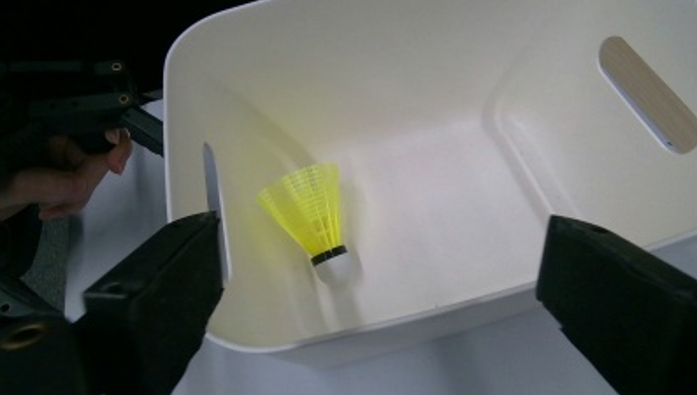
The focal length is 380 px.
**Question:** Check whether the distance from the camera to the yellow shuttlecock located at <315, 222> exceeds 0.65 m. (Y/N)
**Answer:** N.

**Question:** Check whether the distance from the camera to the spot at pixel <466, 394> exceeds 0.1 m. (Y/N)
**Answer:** Y.

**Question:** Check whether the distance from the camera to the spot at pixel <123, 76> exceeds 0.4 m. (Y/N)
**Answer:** N.

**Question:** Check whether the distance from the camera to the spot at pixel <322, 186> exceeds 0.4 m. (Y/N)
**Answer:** N.

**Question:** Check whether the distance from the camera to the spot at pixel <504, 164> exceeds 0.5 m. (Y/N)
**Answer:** N.

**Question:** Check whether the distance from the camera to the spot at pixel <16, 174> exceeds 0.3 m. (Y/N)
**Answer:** N.

